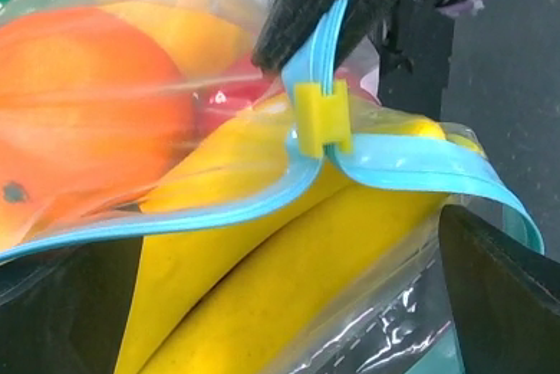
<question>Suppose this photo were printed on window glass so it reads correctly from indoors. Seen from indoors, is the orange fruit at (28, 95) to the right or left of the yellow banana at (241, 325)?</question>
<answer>Left.</answer>
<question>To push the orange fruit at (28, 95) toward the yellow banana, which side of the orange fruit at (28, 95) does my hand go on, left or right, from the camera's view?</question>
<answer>Left.</answer>
